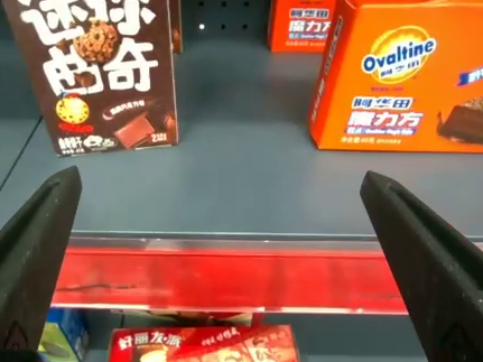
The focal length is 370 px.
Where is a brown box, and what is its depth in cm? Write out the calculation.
Pixel: (104, 68)
Edges: (28, 73), (173, 66)
Size in pixels = sqrt((173 - 28)^2 + (73 - 66)^2) = 145 px
Real size ≈ 8.8 cm
Distance from the camera = focal length * real size / size in pixels = 370 * 8.8 / 145 = 22.5 cm
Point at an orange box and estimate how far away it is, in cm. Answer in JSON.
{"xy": [435, 68], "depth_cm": 22.9}
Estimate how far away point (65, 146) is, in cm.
26.5
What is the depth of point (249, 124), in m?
0.304
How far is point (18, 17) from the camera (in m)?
0.198
